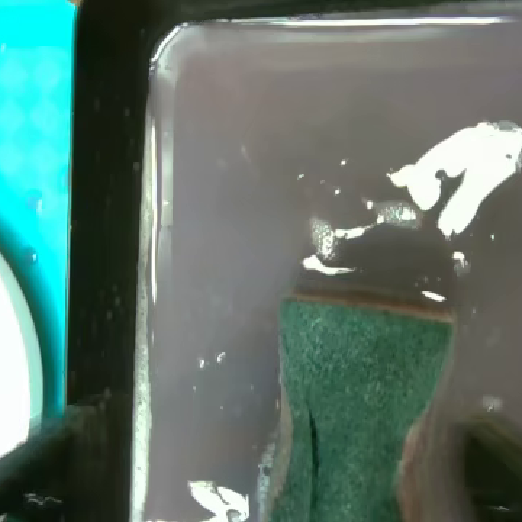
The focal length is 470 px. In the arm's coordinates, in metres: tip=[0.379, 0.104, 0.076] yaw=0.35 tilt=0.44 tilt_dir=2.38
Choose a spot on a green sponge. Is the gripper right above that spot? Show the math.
Green sponge: at (366, 347)
Spot straight below the gripper: (306, 362)
Error right in the picture ≈ 0.018 m
Error up in the picture ≈ 0.006 m
Picture right, in the arm's axes = (cos(yaw), sin(yaw)) = (cos(0.35), sin(0.35)) = (0.939, 0.343)
Picture up, in the arm's axes = (-sin(yaw), cos(yaw)) = (-0.343, 0.939)
Move = error right · picture right + error up · picture up = 0.018 · (0.939, 0.343) + 0.006 · (-0.343, 0.939) = (0.015, 0.012) m
Target = tip + move = (0.379, 0.104) + (0.015, 0.012) = (0.394, 0.116) m
Length of the move = √(0.015² + 0.012²) = 0.019 m
Lined up (within 0.02 m)? 0.019 < 0.02, so yes
